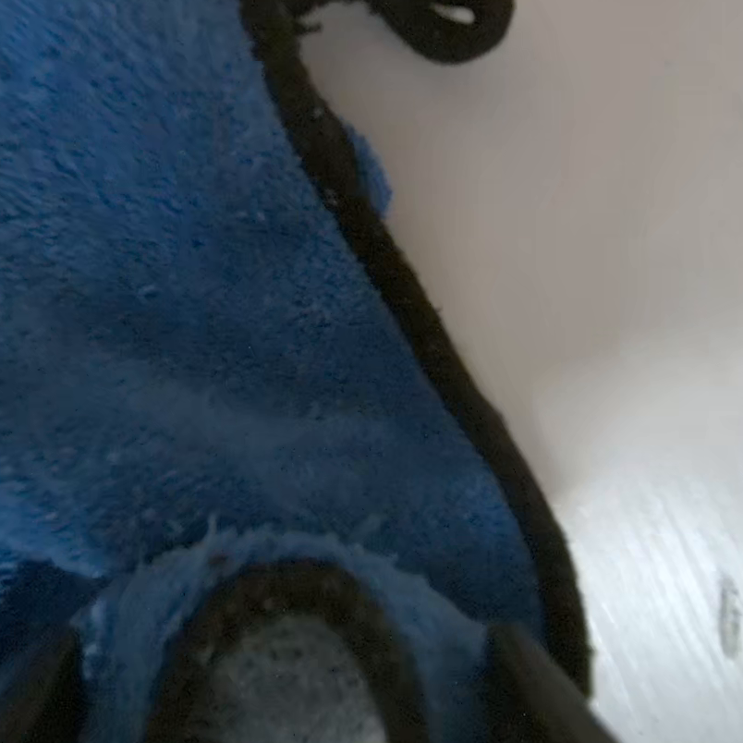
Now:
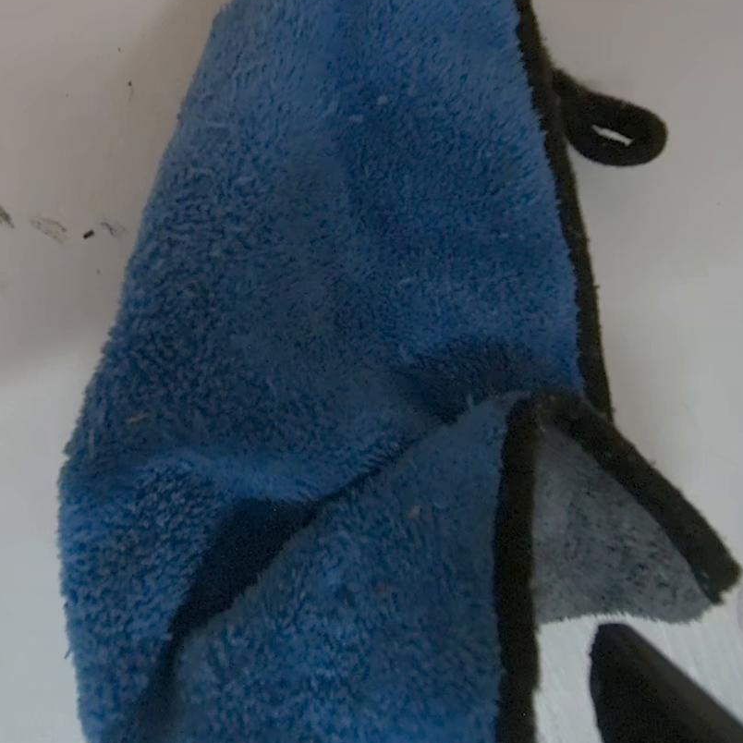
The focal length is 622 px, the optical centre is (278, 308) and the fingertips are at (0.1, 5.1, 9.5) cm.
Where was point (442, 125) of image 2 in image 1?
[120, 85]
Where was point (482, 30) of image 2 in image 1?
out of view
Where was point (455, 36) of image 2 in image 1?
out of view
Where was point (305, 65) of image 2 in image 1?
out of view
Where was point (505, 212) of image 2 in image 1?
[230, 185]
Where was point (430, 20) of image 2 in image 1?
out of view
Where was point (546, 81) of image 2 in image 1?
out of view
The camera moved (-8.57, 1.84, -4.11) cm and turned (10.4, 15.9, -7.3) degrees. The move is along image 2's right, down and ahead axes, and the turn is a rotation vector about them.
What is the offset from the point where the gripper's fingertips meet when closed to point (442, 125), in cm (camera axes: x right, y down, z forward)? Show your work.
Match in image 1: (120, 85)
Lens distortion: small
Corrected for the turn = (120, 85) rotated by (-10.4, -15.9, 7.3) degrees = (-43, 159)
Parallax in x = -43 - 442 = -485 px
Pixels from centre = -43 - 278 = -321 px
Depth = (focal length * move right - pixels from centre * move ahead) / parallax = (622 * (-8.57) - (-321) * (-4.11)) / (-485) = (-5330.54 - 1319.31) / (-485) = -6649.85 / (-485) = 13.7 cm
Right of the camera ≈ 3.6 cm
Down from the camera ≈ -3.8 cm
From the fingertips = (right, down, depth) - fingertips = (3.6, -3.8, 13.7) - (0.1, 5.1, 9.5) = (3.5, -8.9, 4.2) cm
Is that point where the fingertips would close? no
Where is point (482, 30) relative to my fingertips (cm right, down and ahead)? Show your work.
Match in image 1: out of view, so can't triangulate
Estimated depth ≈ 14.7 cm
Right of the camera ≈ 4.8 cm
Down from the camera ≈ -6.1 cm
From the fingertips = (right, down, depth) - fingertips = (4.8, -6.1, 14.7) - (0.1, 5.1, 9.5) = (4.7, -11.2, 5.2) cm
Is that point where the fingertips would close? no
